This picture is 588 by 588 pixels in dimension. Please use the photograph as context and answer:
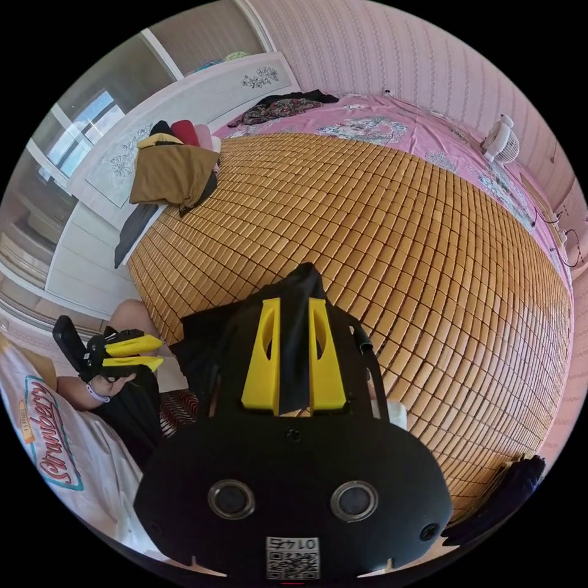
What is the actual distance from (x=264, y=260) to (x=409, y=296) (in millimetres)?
258

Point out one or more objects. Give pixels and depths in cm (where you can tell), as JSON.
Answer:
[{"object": "dress", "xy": [303, 281]}, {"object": "bamboo mat", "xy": [397, 244], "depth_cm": 26.8}, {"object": "pink sheet", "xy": [392, 123]}, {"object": "small white fan", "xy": [503, 141]}]

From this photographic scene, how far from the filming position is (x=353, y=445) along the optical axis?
40 millimetres

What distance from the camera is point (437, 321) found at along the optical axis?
0.209 m

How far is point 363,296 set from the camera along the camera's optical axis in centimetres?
25.3

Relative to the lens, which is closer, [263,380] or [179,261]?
[263,380]

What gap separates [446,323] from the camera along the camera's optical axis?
203 mm

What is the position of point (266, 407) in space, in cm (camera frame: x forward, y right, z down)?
(5.7, -1.1, 4.1)

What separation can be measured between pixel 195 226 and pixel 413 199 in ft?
1.784

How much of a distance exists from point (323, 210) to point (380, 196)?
131 millimetres

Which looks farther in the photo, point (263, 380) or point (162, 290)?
point (162, 290)

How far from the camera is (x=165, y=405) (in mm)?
331

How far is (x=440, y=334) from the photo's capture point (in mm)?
202

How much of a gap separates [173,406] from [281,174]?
69.2 cm

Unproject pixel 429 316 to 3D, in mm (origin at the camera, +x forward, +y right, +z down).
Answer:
(214, 205, 25)

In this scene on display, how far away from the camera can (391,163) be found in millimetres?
321

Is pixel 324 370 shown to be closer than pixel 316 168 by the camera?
Yes

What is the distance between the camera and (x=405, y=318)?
22.4cm
